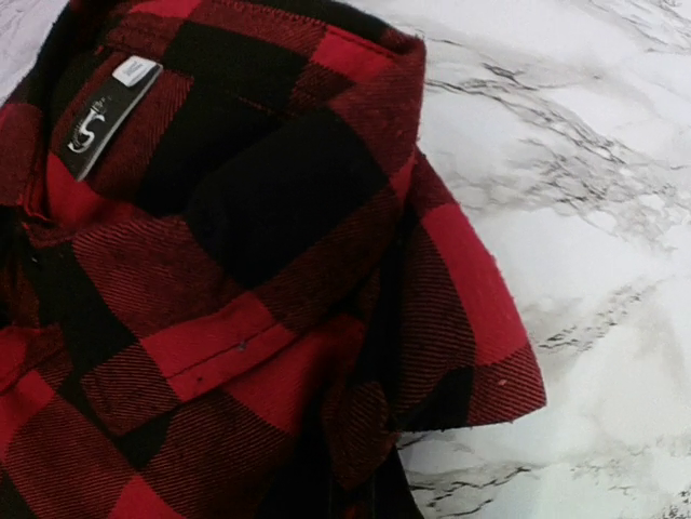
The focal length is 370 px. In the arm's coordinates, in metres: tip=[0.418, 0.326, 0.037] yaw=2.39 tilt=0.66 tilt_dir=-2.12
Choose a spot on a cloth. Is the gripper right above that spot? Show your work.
Cloth: pixel (262, 294)
Where the gripper would land: (350, 424)
Error right in the picture ≈ -0.016 m
Error up in the picture ≈ 0.040 m
Picture right, in the arm's axes = (cos(yaw), sin(yaw)) = (cos(2.39), sin(2.39)) = (-0.731, 0.683)
Picture up, in the arm's axes = (-sin(yaw), cos(yaw)) = (-0.683, -0.731)
Move = error right × picture right + error up × picture up = -0.016 × (-0.731, 0.683) + 0.040 × (-0.683, -0.731) = (-0.016, -0.040) m
Goal = tip + move = (0.418, 0.326) + (-0.016, -0.040) = (0.402, 0.286) m
Length of the move = √((-0.016)² + (-0.040)²) = 0.043 m
Lined up (within 0.02 m)? 0.043 ≥ 0.02, so no
